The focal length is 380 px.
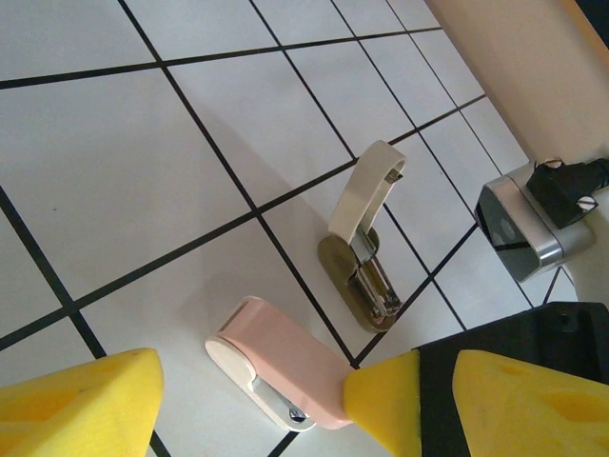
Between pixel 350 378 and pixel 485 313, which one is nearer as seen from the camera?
pixel 350 378

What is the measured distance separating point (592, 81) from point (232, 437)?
0.545 meters

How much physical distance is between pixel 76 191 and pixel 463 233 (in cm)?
28.3

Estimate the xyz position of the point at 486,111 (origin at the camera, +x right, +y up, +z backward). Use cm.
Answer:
(21.9, 14.1, -44.5)

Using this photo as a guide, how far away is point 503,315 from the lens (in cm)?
30.6

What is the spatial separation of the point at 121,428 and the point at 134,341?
0.085 meters

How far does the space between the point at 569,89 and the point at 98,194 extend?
0.541 m

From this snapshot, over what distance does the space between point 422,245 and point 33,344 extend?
240 millimetres

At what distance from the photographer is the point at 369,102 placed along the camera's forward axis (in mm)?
314

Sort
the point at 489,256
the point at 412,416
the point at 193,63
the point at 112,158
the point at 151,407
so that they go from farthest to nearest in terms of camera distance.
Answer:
the point at 489,256, the point at 193,63, the point at 112,158, the point at 412,416, the point at 151,407

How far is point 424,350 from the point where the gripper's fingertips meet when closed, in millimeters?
49

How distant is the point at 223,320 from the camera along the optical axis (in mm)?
177

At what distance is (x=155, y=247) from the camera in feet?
0.565

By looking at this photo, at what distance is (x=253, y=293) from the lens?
19.0 centimetres

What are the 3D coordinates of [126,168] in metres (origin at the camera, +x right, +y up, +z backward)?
(-0.084, 0.030, -0.178)

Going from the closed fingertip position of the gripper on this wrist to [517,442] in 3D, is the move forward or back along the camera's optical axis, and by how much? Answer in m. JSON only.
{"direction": "back", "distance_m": 0.026}

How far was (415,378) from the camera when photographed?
0.123 m

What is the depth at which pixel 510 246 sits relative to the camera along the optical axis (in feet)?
0.537

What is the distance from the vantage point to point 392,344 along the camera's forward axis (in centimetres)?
22.9

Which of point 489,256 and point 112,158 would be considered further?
point 489,256

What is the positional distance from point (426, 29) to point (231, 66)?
30.5 centimetres

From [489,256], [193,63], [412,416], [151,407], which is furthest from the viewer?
[489,256]

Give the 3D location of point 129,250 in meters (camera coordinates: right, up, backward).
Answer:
(-0.076, -0.009, -0.165)

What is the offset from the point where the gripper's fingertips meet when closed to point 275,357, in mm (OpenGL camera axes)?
(-12, -16, -54)

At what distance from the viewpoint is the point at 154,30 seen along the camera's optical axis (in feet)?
0.715

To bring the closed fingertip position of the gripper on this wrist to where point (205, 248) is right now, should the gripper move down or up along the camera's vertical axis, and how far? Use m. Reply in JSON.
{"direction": "up", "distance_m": 0.026}

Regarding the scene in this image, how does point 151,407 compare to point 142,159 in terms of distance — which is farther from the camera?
point 142,159
